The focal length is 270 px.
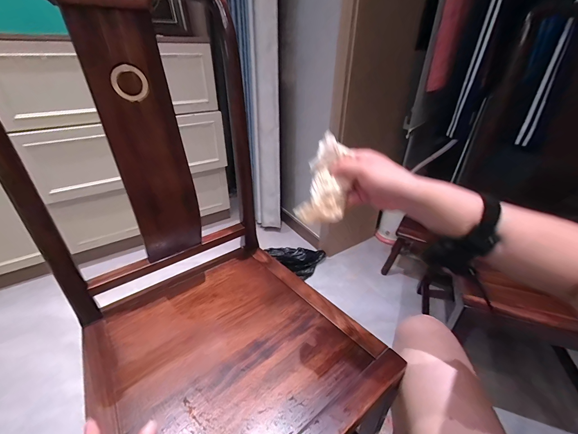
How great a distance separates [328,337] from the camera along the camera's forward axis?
1.733 ft

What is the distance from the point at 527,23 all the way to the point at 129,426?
4.521ft

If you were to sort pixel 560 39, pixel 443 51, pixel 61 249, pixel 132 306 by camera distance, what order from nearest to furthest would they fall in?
pixel 61 249 < pixel 132 306 < pixel 560 39 < pixel 443 51

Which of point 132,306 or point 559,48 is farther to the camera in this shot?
point 559,48

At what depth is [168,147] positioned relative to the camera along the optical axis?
1.680 feet

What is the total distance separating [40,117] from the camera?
41.68 inches

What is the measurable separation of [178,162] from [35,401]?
0.94 meters

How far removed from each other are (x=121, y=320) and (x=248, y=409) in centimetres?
32.3

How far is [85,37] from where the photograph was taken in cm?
40.2

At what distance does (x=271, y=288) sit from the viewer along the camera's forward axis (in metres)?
0.64

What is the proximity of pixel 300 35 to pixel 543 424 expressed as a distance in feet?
5.30

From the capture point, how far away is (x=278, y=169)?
1.44m

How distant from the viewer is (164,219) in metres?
0.54

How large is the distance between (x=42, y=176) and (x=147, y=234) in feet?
3.06

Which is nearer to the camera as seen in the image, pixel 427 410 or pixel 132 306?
pixel 427 410

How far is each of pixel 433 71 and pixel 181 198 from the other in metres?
1.22

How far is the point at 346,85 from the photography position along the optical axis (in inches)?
41.69

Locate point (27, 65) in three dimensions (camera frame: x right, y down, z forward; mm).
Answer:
(-948, -549, 982)

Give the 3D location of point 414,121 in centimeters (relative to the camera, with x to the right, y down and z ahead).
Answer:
(63.4, -48.2, 138.4)

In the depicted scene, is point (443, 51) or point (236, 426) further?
point (443, 51)

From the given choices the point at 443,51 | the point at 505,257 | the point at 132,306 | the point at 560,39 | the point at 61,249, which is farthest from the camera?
the point at 443,51

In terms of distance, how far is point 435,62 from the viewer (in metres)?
1.18

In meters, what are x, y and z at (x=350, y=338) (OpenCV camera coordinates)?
(0.120, 0.236, 0.530)
